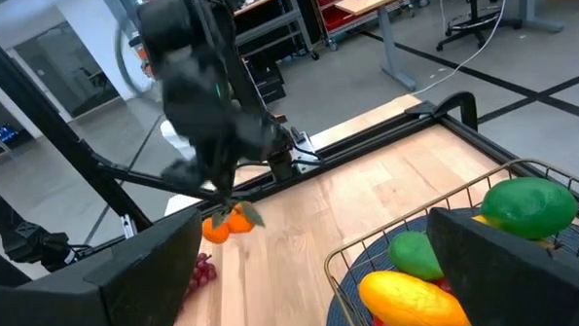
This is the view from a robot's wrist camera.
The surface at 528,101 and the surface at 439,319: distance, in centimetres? About 219.4 centimetres
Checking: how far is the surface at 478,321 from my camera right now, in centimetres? About 8.4 centimetres
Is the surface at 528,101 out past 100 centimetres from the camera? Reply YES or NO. YES
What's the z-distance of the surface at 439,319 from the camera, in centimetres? About 29.0 centimetres
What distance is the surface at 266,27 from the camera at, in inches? About 157.4 inches
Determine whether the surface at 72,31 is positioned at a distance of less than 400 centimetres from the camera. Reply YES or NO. NO
